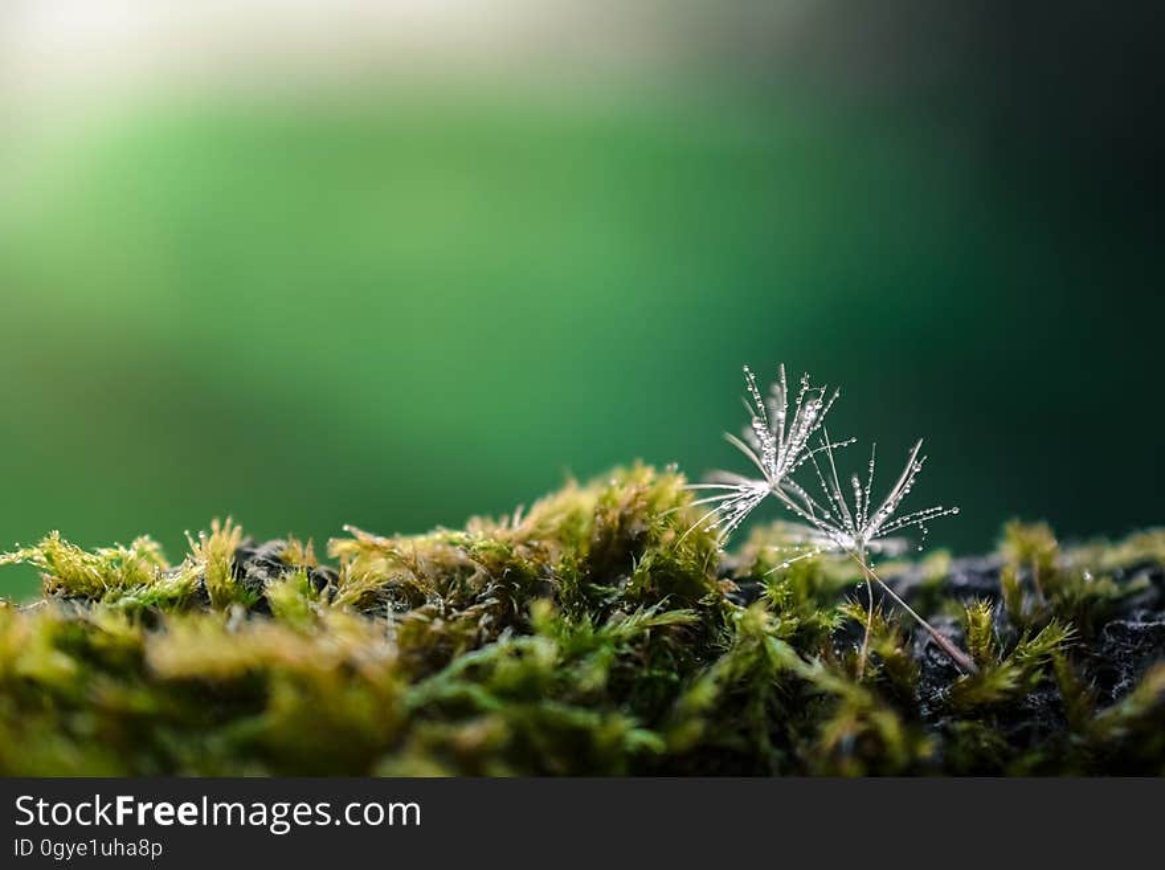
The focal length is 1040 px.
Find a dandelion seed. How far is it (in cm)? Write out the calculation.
Location: (821, 511)
Edges: (744, 403), (975, 668)
Size in pixels = √((975 − 744)² + (668 − 403)²) = 352 px
Physical size ≈ 1.8 cm
Distance from the camera = focal length × physical size ÷ size in pixels = 1040 × 1.8 ÷ 352 = 5.3 cm
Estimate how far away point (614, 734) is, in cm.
4.0
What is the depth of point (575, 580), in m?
0.05
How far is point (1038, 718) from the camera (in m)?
0.05
